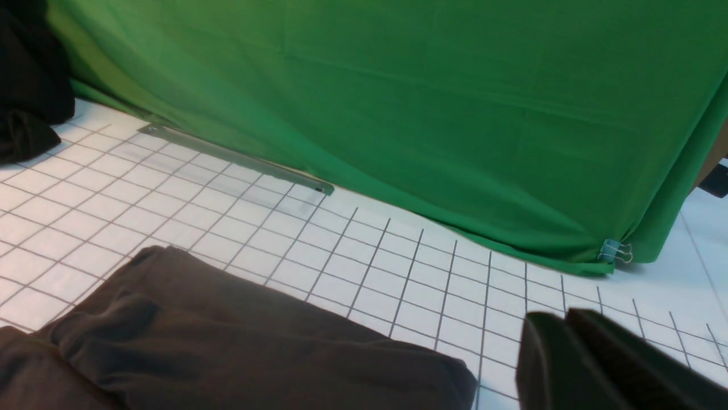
range to the point at column 325, row 171 (millimetres): 745
camera range to the point at column 157, row 86 (millimetres): 746
distance from camera to the point at column 28, row 274 (millimetres): 483
